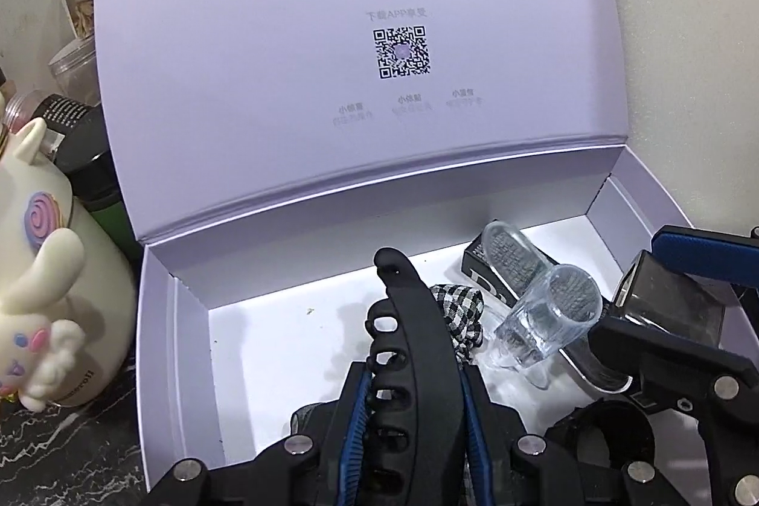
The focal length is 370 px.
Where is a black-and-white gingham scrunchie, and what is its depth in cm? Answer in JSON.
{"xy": [461, 311], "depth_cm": 14.5}
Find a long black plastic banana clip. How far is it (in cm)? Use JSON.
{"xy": [407, 329], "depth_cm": 11.5}
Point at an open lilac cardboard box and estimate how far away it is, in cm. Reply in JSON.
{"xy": [171, 354], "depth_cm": 11.5}
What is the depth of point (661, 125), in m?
0.140
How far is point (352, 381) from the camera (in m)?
0.106
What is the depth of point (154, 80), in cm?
9.2
